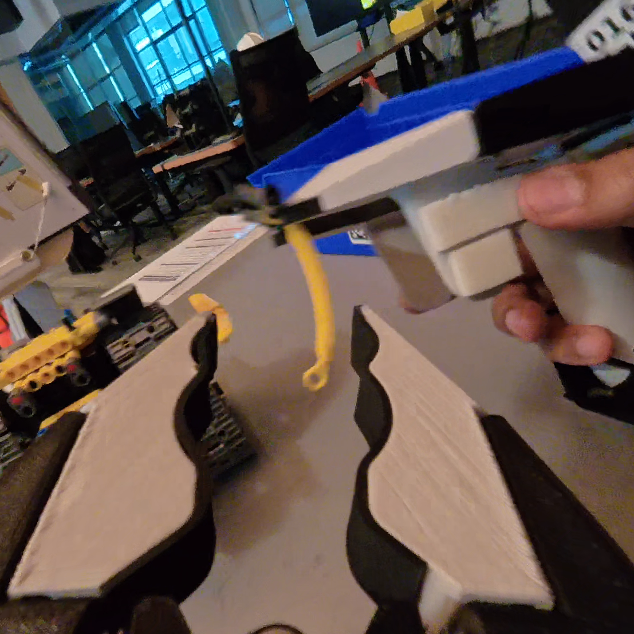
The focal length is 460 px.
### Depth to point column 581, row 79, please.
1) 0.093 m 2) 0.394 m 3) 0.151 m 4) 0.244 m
3) 0.151 m

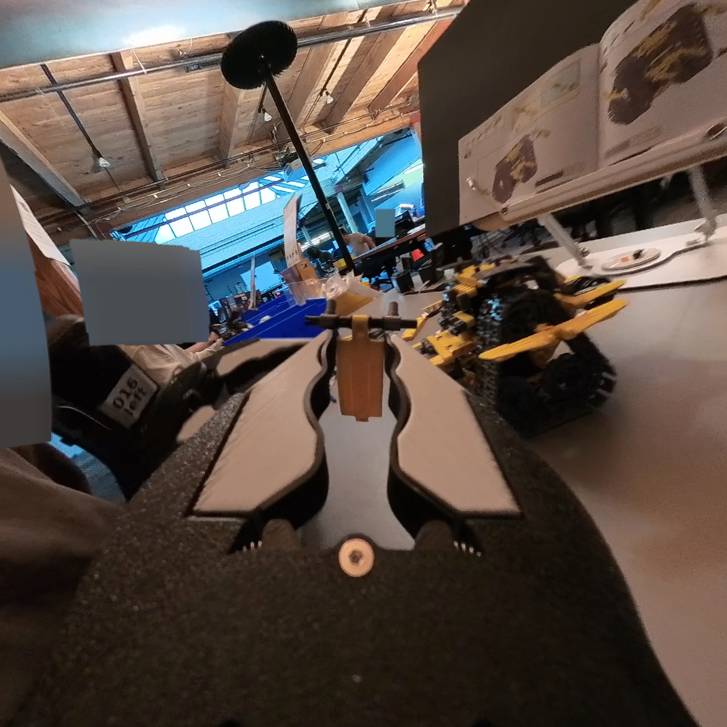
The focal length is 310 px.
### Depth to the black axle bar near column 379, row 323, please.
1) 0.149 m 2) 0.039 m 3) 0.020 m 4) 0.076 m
1) 0.149 m

